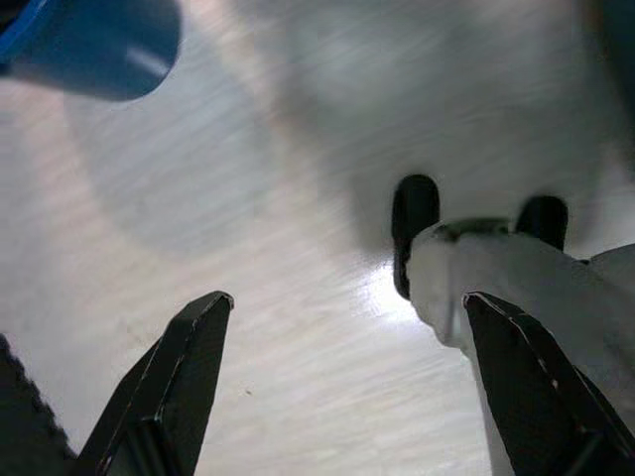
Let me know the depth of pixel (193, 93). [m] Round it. 0.65 m
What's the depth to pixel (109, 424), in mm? 66 mm
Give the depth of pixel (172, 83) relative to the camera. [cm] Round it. 65 cm
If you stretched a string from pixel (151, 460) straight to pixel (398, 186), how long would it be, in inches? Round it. 23 in
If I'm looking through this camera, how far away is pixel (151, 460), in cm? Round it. 7 cm
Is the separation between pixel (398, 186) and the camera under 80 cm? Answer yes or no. yes
